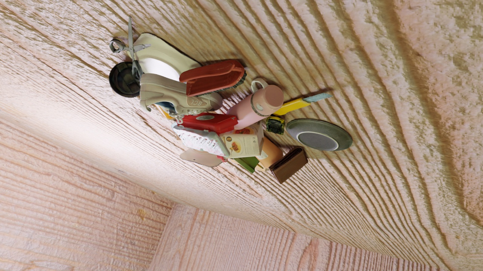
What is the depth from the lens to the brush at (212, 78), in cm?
73.6
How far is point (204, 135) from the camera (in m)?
0.855
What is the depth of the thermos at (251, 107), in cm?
82.8
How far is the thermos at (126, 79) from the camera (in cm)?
91.7
